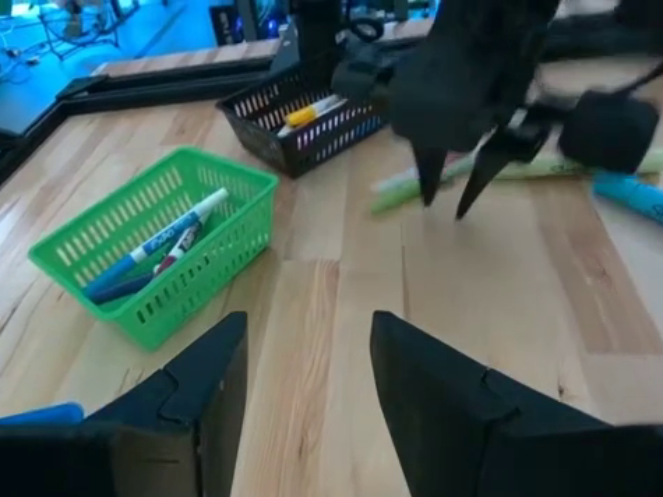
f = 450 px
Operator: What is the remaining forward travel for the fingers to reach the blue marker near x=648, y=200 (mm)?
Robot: 194
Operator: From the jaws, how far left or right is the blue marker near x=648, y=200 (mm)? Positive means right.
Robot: 237
